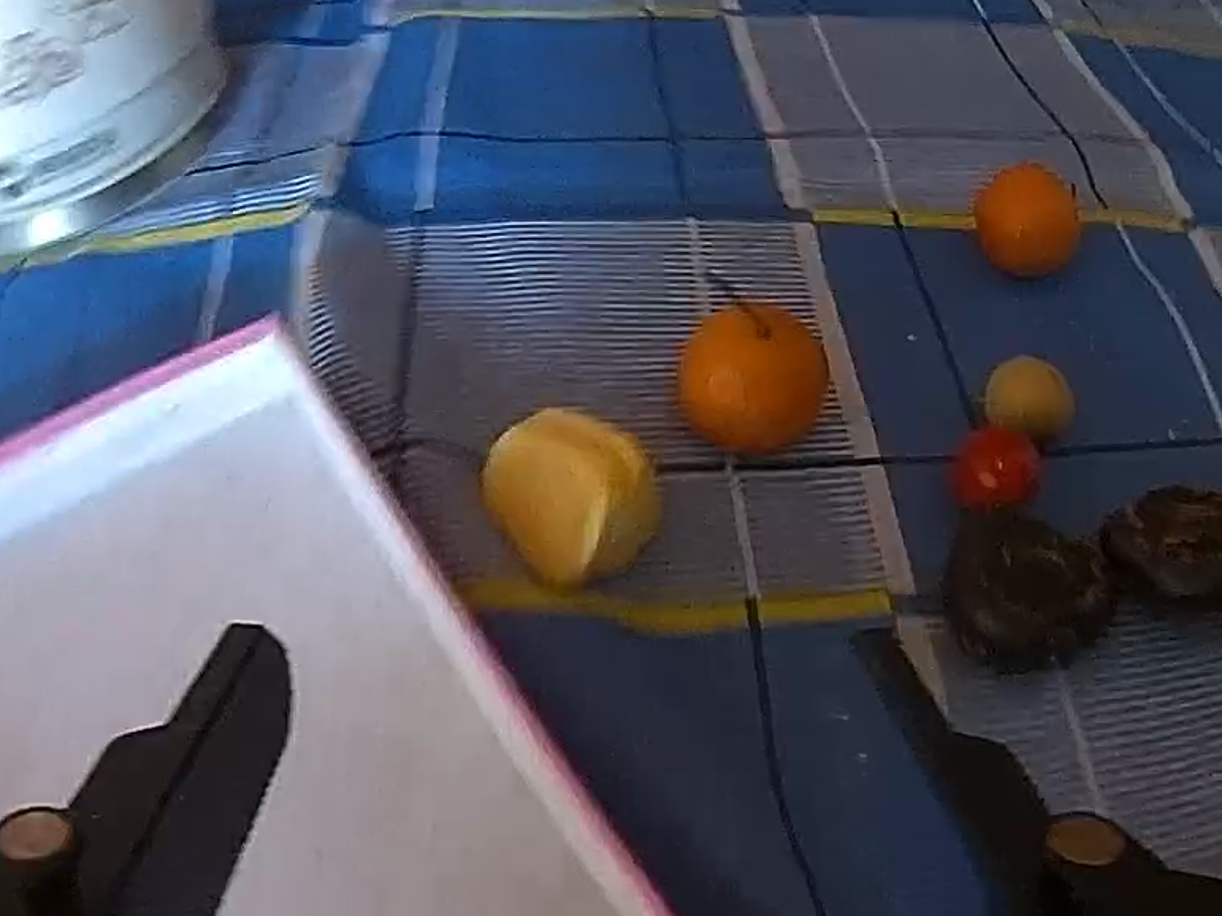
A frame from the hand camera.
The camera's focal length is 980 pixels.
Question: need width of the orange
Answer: 0.041 m

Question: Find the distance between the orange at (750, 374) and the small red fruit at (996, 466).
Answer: 0.072 m

